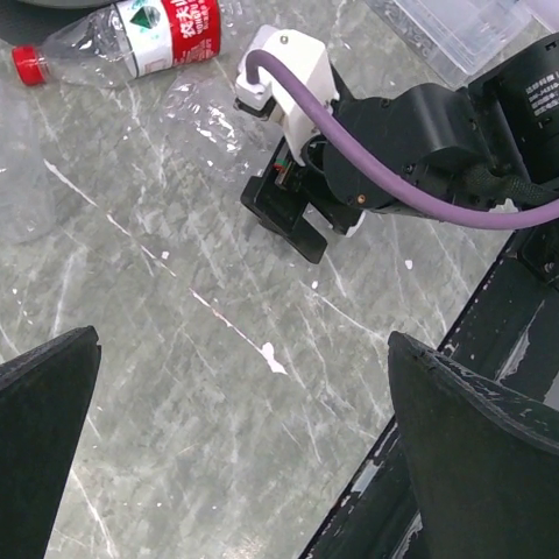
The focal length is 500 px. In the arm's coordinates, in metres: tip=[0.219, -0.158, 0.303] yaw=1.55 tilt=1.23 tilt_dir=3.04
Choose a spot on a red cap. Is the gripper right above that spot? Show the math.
Red cap: at (25, 52)
Going straight down, the gripper lands at: (173, 413)
Error right in the picture ~ -0.156 m
Error up in the picture ~ 0.301 m
Picture right, in the arm's axes = (cos(yaw), sin(yaw)) = (cos(1.55), sin(1.55)) = (0.021, 1.000)
Picture up, in the arm's axes = (-sin(yaw), cos(yaw)) = (-1.000, 0.021)
Move = error right * picture right + error up * picture up = -0.156 * (0.021, 1.000) + 0.301 * (-1.000, 0.021) = (-0.304, -0.150) m
Goal = tip + move = (0.219, -0.158) + (-0.304, -0.150) = (-0.085, -0.308) m
Distance to move = sqrt((-0.304)**2 + (-0.150)**2) = 0.339 m
Lined up (within 0.02 m)? 0.339 >= 0.02, so no
